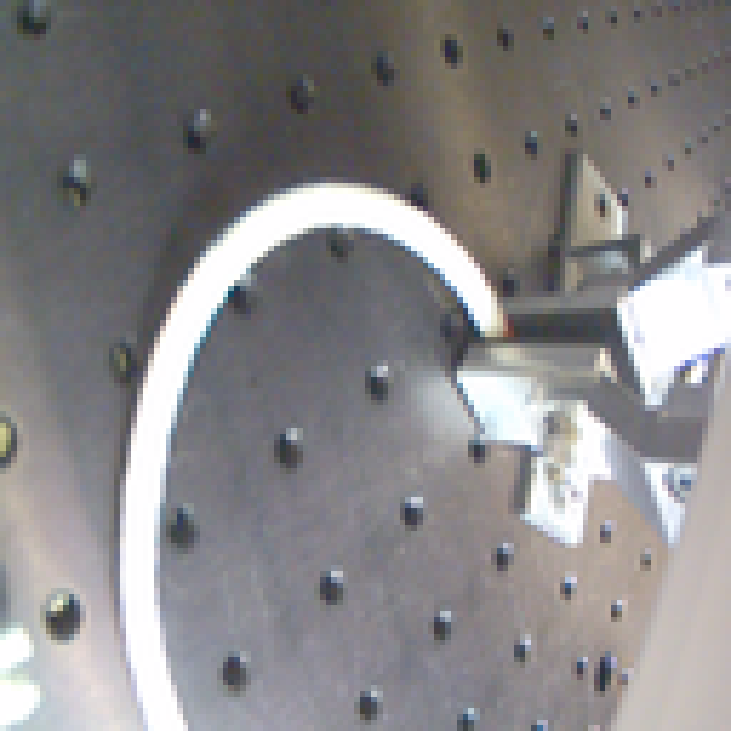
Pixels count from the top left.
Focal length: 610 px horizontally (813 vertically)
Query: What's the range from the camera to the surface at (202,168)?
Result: 10.9 cm
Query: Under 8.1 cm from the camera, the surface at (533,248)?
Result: Nope
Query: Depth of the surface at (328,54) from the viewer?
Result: 12.7 cm
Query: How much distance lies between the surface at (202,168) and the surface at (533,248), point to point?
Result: 9.9 cm
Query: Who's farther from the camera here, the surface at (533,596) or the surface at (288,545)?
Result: The surface at (533,596)
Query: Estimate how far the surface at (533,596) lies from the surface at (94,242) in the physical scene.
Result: 13.5 cm
